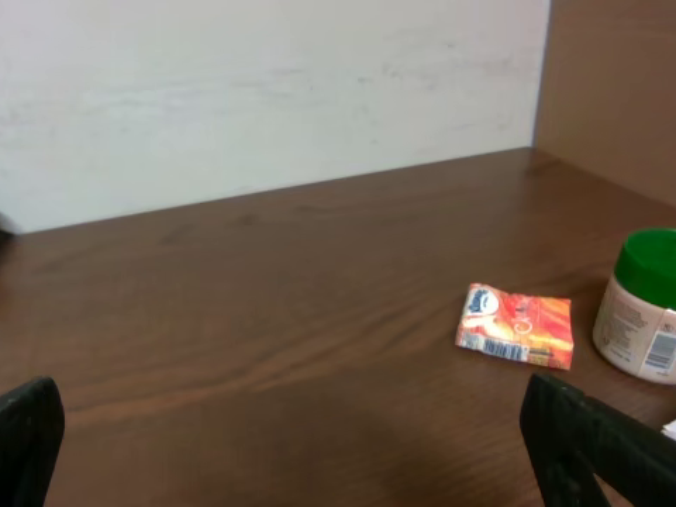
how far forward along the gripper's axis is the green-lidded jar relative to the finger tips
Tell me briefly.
Roughly 6.5 inches.
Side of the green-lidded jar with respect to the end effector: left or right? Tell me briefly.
From what I can see, right.
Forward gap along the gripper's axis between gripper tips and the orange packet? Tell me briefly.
Estimated 8.2 inches.
